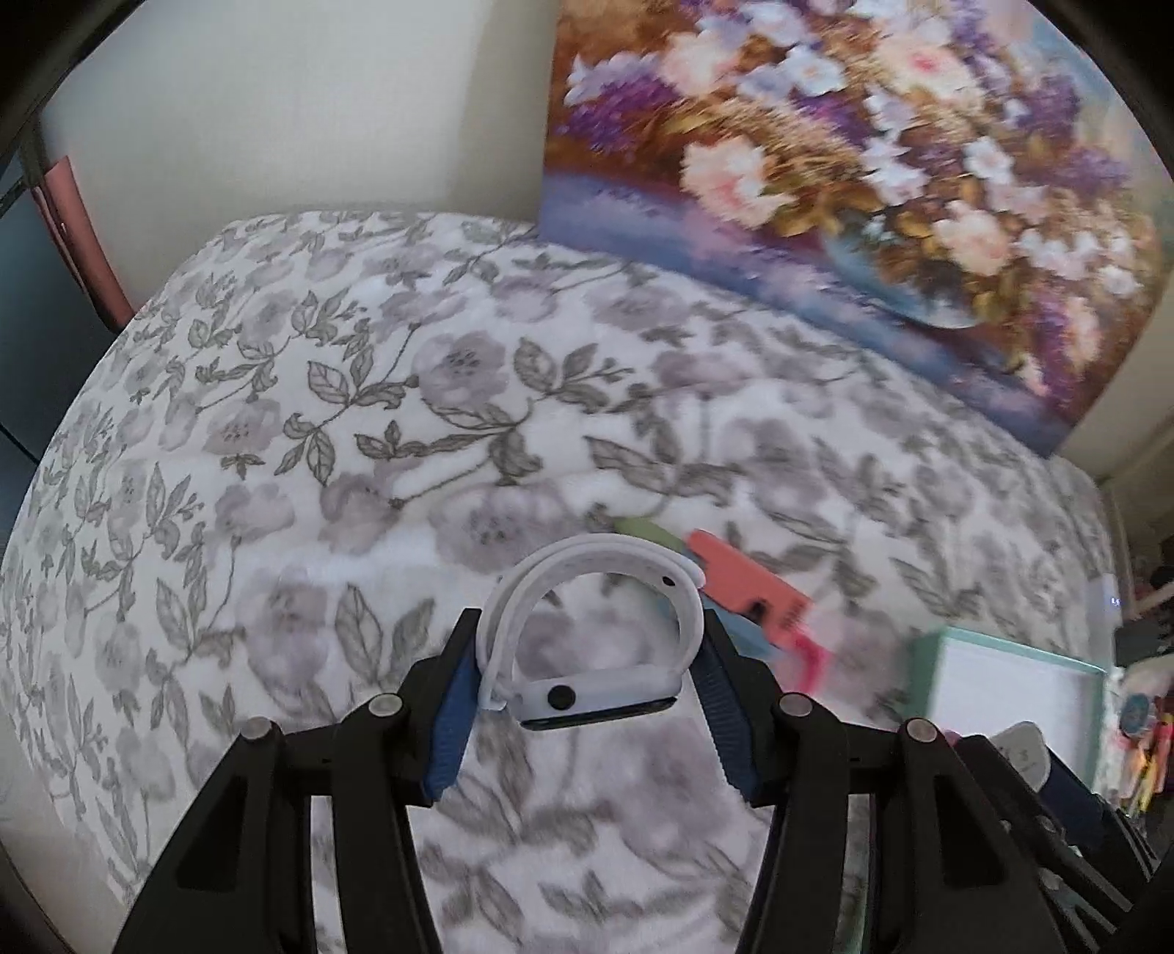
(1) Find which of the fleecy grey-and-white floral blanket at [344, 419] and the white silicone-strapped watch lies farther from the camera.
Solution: The fleecy grey-and-white floral blanket
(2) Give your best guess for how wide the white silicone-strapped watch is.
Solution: 5.5 centimeters
